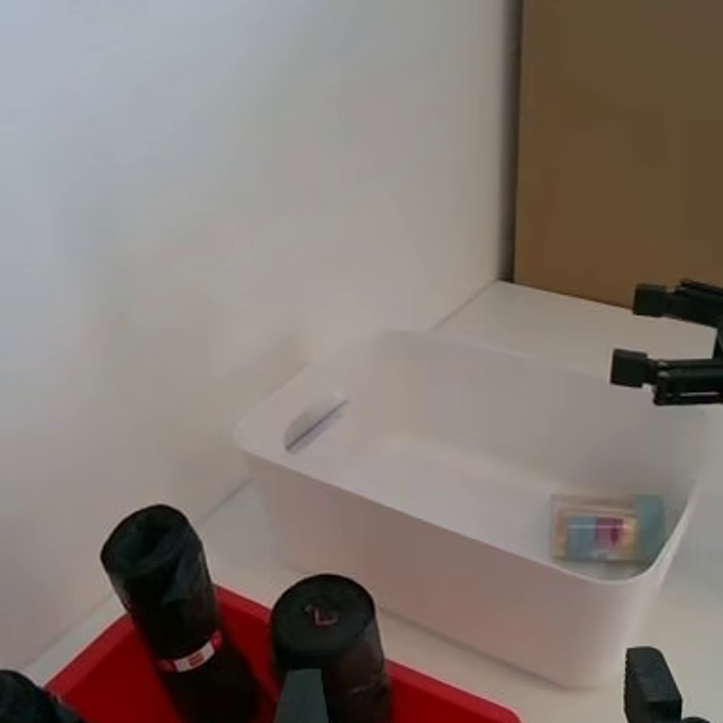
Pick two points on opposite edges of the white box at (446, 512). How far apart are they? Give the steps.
True span ≈ 21.7 cm
Endpoints: (402, 614), (514, 356)
Apparent span = sqrt((514 - 402)^2 + (614 - 356)^2) = 281 px
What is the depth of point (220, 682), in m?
0.407
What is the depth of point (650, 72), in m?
0.756
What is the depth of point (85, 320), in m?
0.465
